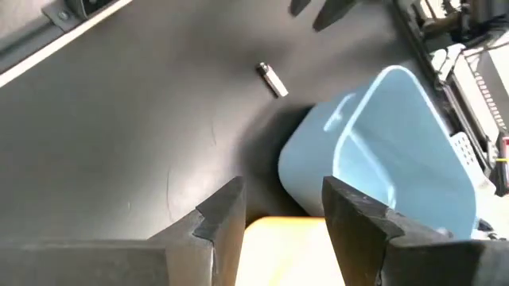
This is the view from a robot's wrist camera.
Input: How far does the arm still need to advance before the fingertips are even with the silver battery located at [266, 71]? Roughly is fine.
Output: The silver battery located at [266, 71]: 10 inches.
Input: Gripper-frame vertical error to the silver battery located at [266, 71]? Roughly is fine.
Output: I'd say 1 inch up.
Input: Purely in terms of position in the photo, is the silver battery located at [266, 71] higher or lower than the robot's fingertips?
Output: In the photo, the silver battery located at [266, 71] appears higher than the robot's fingertips.
